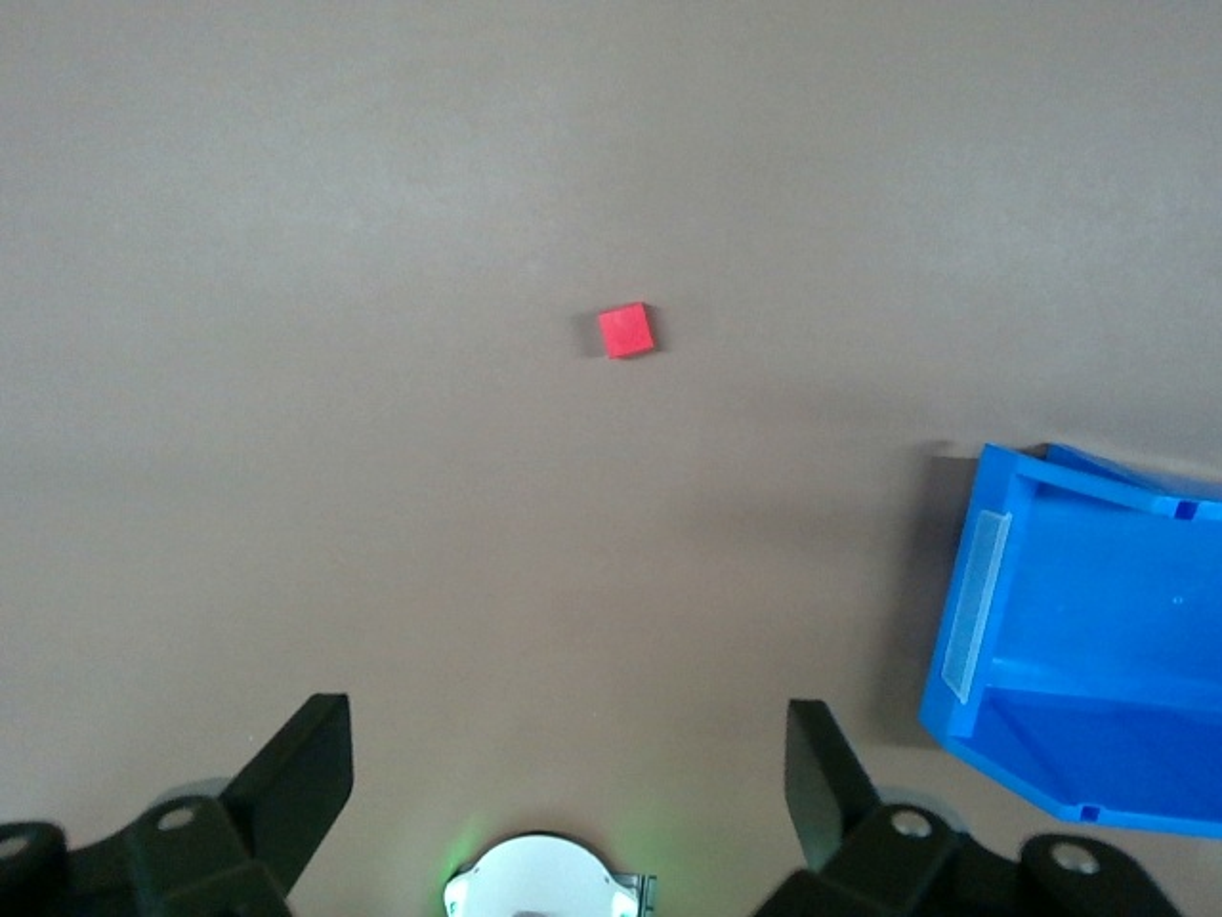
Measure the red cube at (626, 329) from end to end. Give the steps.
Physical span ≈ 3.8 cm
Edges: (619, 306), (634, 356)
Apparent span = sqrt((634 - 619)^2 + (356 - 306)^2) = 52 px
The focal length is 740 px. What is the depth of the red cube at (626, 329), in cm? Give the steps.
Depth = focal length * physical span / apparent span = 740 * 3.8 / 52 = 54.1 cm
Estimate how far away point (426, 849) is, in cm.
70.1
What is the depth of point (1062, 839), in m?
0.10
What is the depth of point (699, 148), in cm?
54.8
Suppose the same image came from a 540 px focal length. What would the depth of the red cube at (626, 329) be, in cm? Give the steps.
Depth = focal length * physical span / apparent span = 540 * 3.8 / 52 = 39.5 cm
